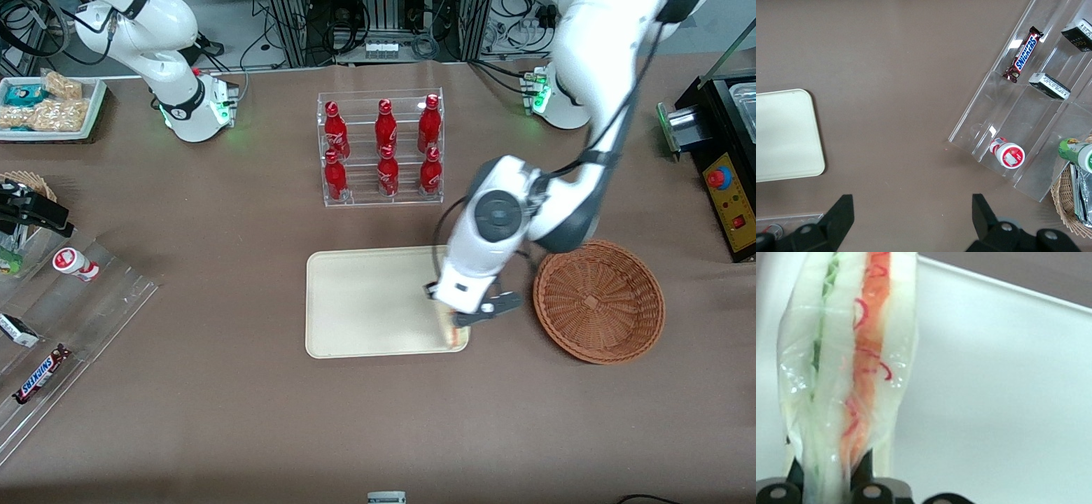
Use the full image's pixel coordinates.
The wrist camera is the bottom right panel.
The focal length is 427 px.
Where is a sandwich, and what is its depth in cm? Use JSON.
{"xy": [845, 373], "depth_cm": 14.3}
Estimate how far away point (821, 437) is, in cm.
13.2
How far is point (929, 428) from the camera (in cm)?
33.3
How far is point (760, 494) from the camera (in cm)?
11.7
